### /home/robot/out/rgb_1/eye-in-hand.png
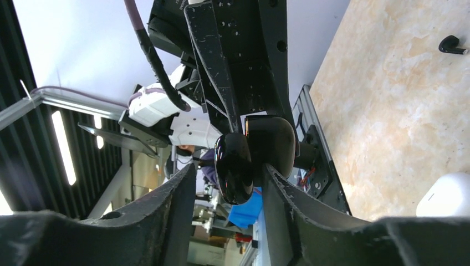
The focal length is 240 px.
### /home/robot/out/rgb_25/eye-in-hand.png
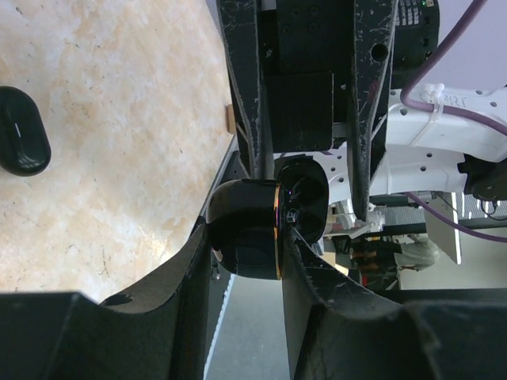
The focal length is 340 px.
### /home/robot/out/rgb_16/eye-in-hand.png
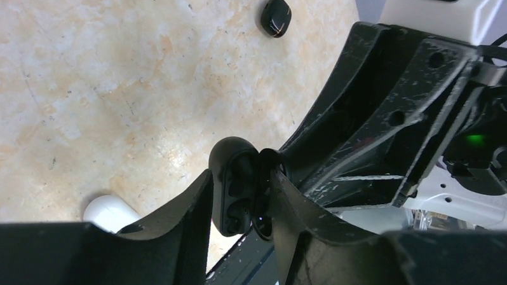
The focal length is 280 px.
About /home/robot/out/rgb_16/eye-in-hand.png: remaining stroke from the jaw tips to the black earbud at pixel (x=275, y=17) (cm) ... 30.2
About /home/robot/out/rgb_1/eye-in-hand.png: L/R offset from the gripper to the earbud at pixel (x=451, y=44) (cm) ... right by 24.7
